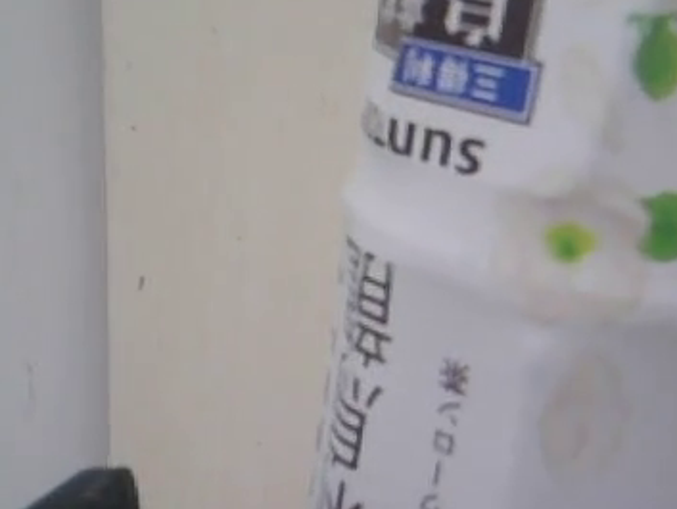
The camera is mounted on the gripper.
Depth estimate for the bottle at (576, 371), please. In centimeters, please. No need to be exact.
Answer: 10 centimeters
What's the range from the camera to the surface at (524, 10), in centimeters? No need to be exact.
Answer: 9 centimeters
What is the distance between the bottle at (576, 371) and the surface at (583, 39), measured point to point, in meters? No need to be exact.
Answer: 0.03 meters
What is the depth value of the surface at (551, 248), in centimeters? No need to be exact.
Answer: 10 centimeters
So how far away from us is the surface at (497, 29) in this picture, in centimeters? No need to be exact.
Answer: 10 centimeters
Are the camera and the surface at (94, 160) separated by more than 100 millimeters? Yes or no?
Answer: yes
